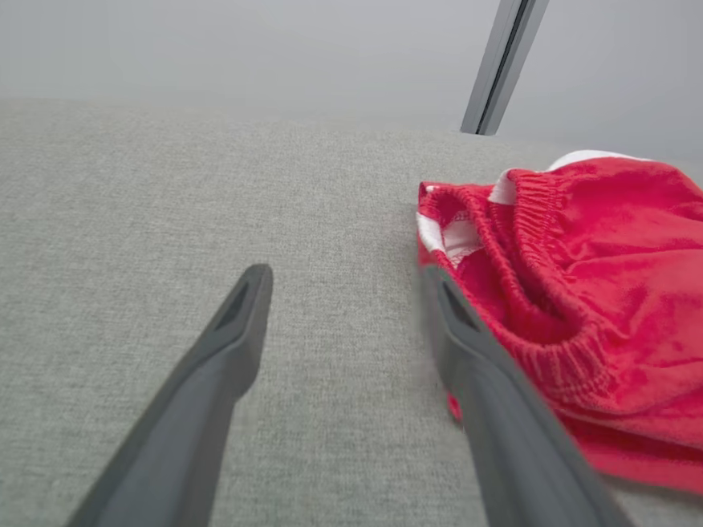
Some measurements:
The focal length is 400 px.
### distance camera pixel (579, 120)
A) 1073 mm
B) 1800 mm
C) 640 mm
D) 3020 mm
C) 640 mm

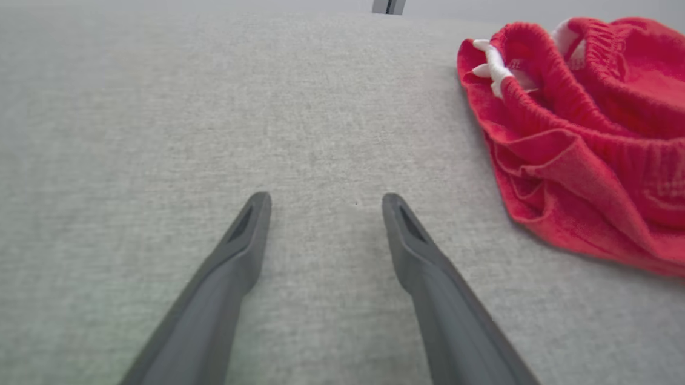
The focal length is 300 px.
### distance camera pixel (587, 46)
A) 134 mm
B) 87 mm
A) 134 mm

